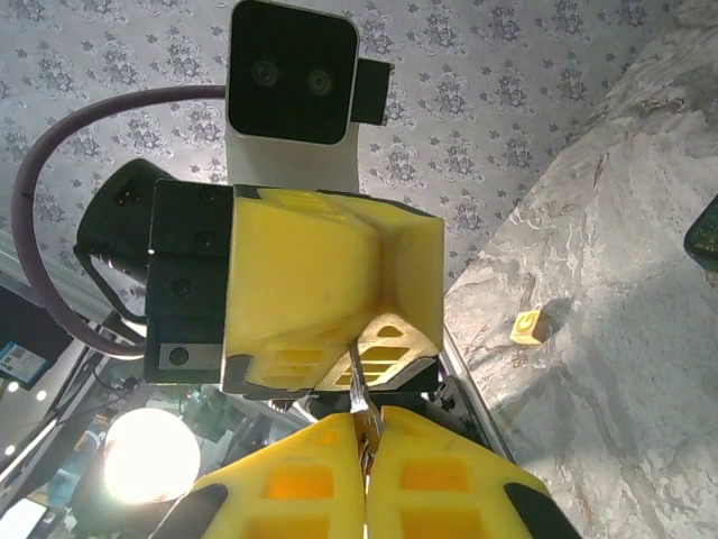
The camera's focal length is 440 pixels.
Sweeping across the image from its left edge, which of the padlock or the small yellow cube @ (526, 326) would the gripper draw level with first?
The padlock
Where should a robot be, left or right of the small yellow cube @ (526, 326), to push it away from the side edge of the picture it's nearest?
Right
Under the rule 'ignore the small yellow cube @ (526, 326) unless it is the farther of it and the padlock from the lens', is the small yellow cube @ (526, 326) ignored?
No
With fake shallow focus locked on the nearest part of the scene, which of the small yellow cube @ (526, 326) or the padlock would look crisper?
The padlock
